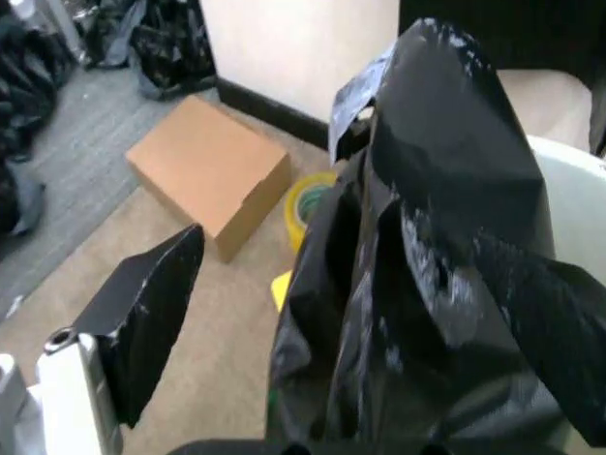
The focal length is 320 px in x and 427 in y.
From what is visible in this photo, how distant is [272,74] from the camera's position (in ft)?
2.12

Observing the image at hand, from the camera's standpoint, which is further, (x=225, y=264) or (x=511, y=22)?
(x=225, y=264)

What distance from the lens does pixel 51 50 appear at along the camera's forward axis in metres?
0.90

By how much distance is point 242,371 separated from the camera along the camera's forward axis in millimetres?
436

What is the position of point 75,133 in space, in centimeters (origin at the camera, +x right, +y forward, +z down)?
(-57.2, 77.9, -17.7)

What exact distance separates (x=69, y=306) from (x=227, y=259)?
0.27 meters

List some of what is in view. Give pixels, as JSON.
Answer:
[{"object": "garbage bag", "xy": [431, 246]}]

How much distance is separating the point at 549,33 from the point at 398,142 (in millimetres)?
282

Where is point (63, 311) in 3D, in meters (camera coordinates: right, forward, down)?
(-0.398, 0.515, 0.104)

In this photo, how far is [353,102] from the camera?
10.64 inches

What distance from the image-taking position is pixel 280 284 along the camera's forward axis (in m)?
0.47

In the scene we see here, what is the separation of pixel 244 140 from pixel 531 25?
45.4 centimetres

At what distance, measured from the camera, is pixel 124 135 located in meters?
0.76

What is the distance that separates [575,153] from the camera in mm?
227

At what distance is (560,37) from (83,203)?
800 mm

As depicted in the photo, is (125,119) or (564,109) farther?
(125,119)

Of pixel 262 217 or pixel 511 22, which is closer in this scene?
pixel 511 22

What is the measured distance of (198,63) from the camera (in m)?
0.84
